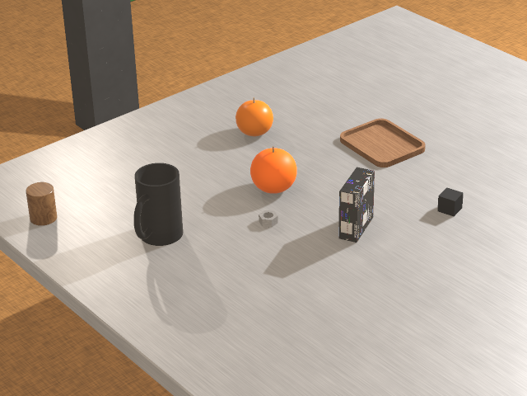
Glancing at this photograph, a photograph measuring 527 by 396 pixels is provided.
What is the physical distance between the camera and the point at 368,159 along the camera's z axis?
7.023 ft

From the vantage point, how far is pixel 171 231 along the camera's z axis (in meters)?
1.94

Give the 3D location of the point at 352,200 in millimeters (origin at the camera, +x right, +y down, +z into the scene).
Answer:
(132, 4, 1907)

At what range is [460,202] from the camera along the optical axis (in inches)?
78.93

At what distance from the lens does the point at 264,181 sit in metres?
2.03

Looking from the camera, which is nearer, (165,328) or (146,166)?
(165,328)

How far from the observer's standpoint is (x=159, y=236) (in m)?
1.94

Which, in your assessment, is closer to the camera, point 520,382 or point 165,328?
point 520,382

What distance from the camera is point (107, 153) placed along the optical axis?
7.157 ft

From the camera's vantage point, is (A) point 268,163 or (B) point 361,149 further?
(B) point 361,149

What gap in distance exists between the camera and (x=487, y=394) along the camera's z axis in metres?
1.65

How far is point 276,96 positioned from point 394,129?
241 millimetres

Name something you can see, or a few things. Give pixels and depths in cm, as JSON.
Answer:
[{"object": "tray", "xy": [382, 143], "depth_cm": 218.4}, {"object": "nut", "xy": [268, 219], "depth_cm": 197.9}]

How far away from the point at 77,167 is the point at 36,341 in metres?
0.70

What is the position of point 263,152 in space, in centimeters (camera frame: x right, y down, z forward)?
(0.1, -7.2, 204.3)

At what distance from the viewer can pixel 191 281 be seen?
1871mm

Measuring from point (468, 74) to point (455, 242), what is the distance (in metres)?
0.55

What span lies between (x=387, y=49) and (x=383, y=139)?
348mm
